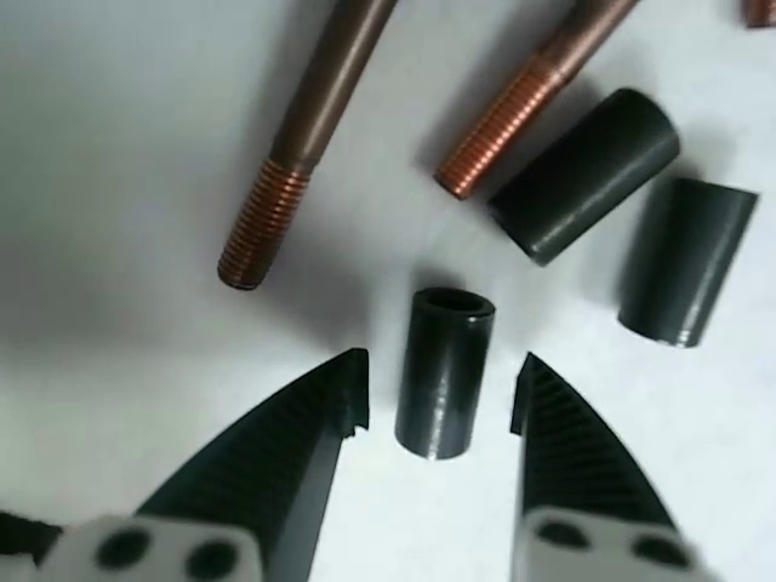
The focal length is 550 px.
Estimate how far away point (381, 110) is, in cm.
10.9
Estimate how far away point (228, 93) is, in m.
0.104
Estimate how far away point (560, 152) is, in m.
0.105
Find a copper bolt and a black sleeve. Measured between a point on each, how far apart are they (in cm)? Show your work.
Copper bolt: pixel (534, 97), depth ≈ 10.4 cm
Black sleeve: pixel (445, 387), depth ≈ 11.5 cm
Gap in the image plane ≈ 5.9 cm
Depth gap = 11.5 - 10.4 = 1.1 cm
Distance = sqrt(gap in the image plane^2 + depth gap^2) = sqrt(5.9^2 + 1.1^2) = 6.0 cm
